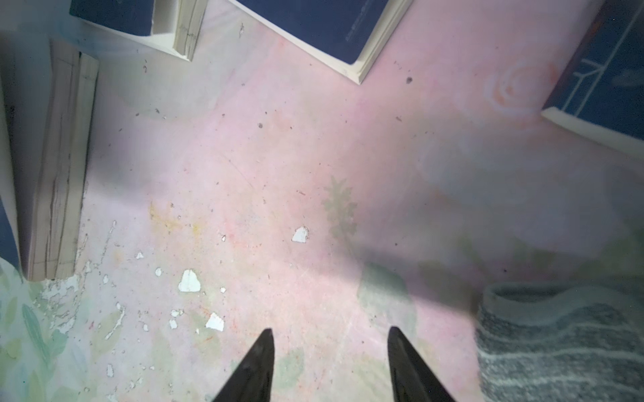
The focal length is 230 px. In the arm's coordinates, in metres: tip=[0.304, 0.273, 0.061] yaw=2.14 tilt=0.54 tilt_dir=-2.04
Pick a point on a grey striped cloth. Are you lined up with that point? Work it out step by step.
Grey striped cloth: pixel (560, 335)
Going straight down, the gripper lands at: (345, 290)
Gap right in the picture ≈ 0.102 m
Gap up in the picture ≈ -0.005 m
Picture right, in the arm's axes = (cos(yaw), sin(yaw)) = (cos(2.14), sin(2.14)) = (-0.539, 0.842)
Picture up, in the arm's axes = (-sin(yaw), cos(yaw)) = (-0.842, -0.539)
Move = gap right * picture right + gap up * picture up = 0.102 * (-0.539, 0.842) + (-0.005) * (-0.842, -0.539) = (-0.051, 0.089) m
New position = tip + move = (0.304, 0.273) + (-0.051, 0.089) = (0.253, 0.362) m
Length of the move = sqrt((-0.051)^2 + 0.089^2) = 0.103 m
Lined up (within 0.02 m)? 0.103 >= 0.02, so no
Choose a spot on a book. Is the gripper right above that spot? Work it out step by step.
Book: pixel (343, 31)
Going straight down, the gripper lands at: (345, 290)
Gap right in the picture ≈ 0.001 m
Gap up in the picture ≈ 0.139 m
Picture right, in the arm's axes = (cos(yaw), sin(yaw)) = (cos(2.14), sin(2.14)) = (-0.539, 0.842)
Picture up, in the arm's axes = (-sin(yaw), cos(yaw)) = (-0.842, -0.539)
Move = gap right * picture right + gap up * picture up = 0.001 * (-0.539, 0.842) + 0.139 * (-0.842, -0.539) = (-0.118, -0.074) m
New position = tip + move = (0.304, 0.273) + (-0.118, -0.074) = (0.186, 0.199) m
Length of the move = sqrt((-0.118)^2 + (-0.074)^2) = 0.139 m
Lined up (within 0.02 m)? 0.139 >= 0.02, so no
